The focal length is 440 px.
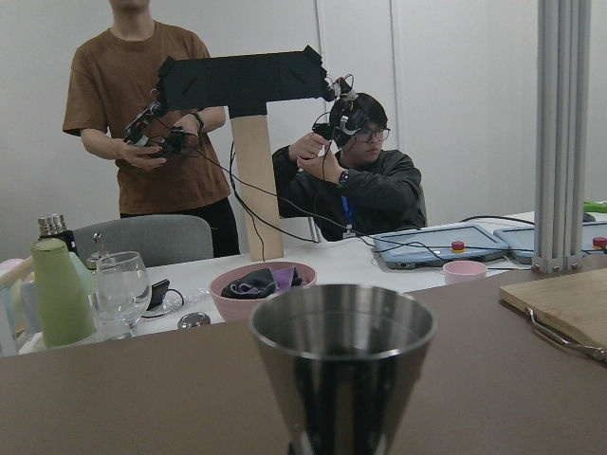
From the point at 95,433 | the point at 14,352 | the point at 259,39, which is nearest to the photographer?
the point at 95,433

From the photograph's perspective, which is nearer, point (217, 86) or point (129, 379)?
point (129, 379)

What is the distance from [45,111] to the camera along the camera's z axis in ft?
7.287

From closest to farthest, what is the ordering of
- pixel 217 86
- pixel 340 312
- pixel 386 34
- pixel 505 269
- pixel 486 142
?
pixel 340 312
pixel 505 269
pixel 217 86
pixel 386 34
pixel 486 142

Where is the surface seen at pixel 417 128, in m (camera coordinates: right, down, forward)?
(0.681, -0.609, 2.640)

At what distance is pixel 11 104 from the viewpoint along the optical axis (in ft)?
7.167

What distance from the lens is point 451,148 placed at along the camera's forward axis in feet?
8.894

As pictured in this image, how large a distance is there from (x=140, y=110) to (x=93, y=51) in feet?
0.738

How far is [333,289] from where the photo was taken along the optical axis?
0.129 m

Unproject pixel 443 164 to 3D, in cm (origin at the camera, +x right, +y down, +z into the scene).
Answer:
(86.1, -40.5, 272.4)

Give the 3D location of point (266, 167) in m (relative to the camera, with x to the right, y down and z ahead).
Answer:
(-0.102, -0.169, 1.190)

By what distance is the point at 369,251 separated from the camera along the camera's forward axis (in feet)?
4.024

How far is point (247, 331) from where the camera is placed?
58.9 cm

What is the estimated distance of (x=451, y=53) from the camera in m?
2.576

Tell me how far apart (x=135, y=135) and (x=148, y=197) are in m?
0.306

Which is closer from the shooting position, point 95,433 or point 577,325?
point 95,433

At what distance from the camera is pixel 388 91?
2546 mm

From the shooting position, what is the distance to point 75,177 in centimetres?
231.8

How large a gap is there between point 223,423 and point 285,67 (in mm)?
951

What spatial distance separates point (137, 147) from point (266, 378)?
1.000 m

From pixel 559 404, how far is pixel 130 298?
561 millimetres

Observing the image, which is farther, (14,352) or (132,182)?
(132,182)

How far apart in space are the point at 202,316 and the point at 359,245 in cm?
62.5
